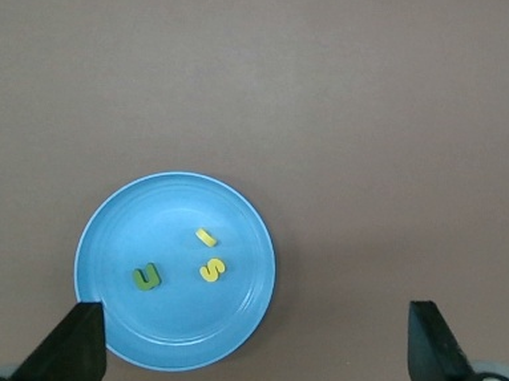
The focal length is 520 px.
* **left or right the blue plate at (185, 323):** Left
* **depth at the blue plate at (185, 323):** 529 millimetres
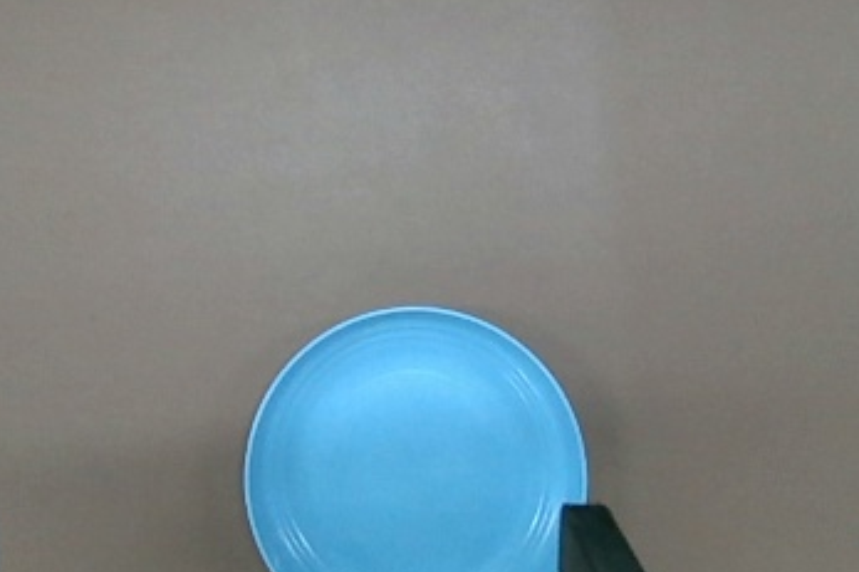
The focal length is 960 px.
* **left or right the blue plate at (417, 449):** Right
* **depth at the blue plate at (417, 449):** 573 millimetres
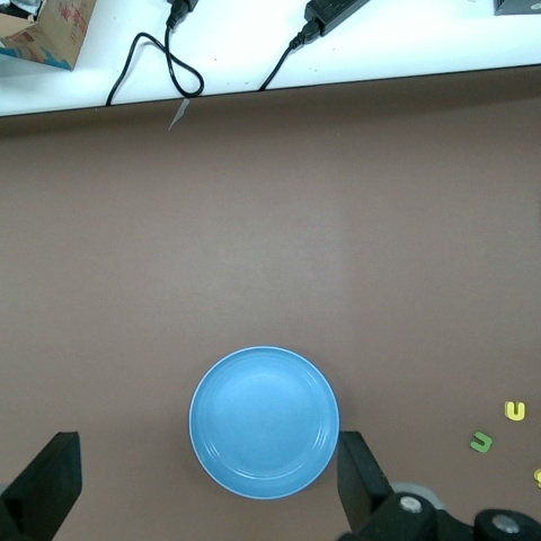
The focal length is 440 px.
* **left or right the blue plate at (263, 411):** Right
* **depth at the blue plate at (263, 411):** 594 millimetres
